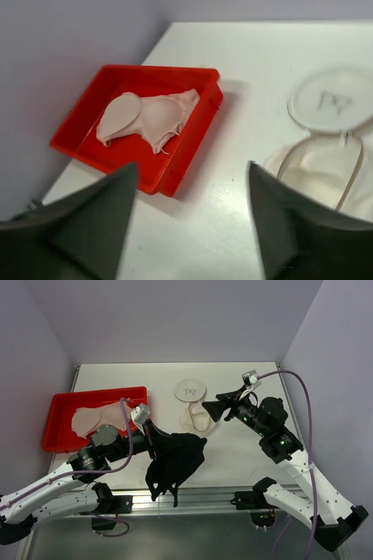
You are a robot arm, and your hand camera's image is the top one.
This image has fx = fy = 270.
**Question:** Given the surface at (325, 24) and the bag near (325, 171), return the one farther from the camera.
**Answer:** the surface at (325, 24)

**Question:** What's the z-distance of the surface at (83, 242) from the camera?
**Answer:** 8.5 cm

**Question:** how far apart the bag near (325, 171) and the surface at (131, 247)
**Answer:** 38.8 cm

